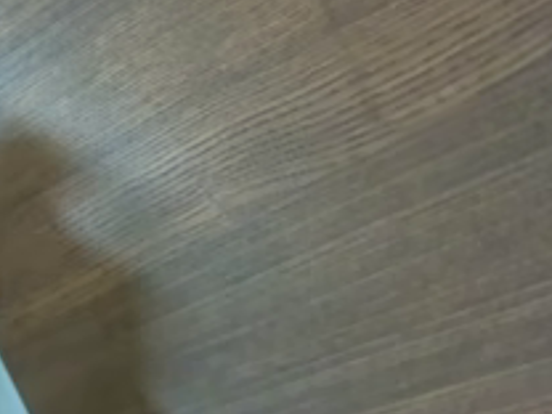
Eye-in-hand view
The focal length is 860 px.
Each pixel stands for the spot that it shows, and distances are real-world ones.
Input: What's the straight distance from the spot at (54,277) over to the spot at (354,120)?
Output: About 5.9 inches
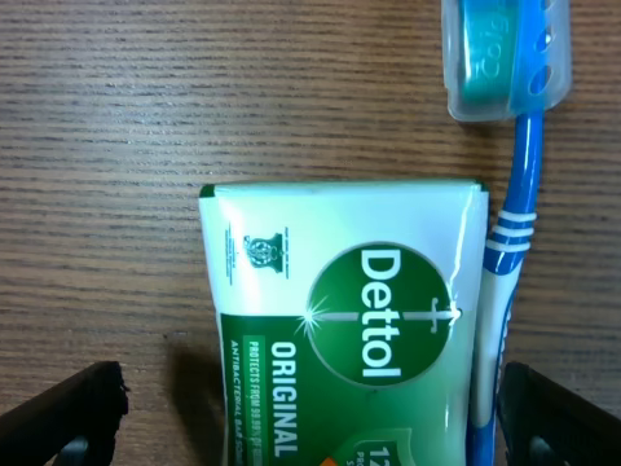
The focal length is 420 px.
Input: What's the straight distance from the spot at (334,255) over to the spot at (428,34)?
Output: About 2.5 inches
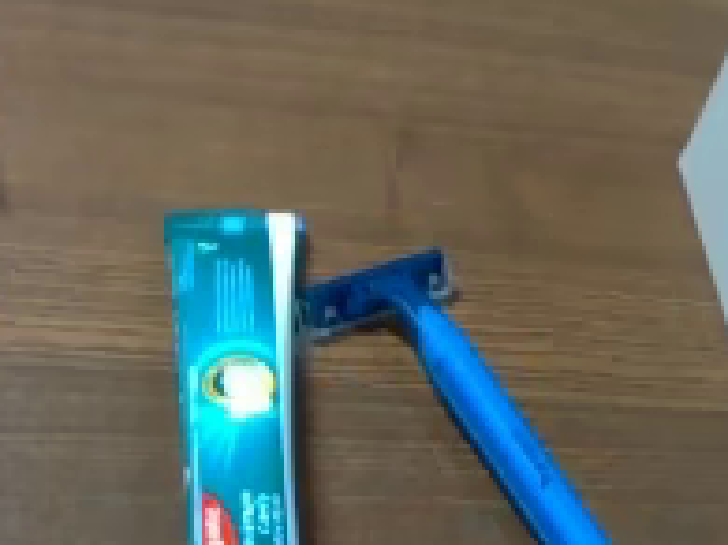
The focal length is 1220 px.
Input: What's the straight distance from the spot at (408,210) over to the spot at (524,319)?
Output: About 1.9 inches
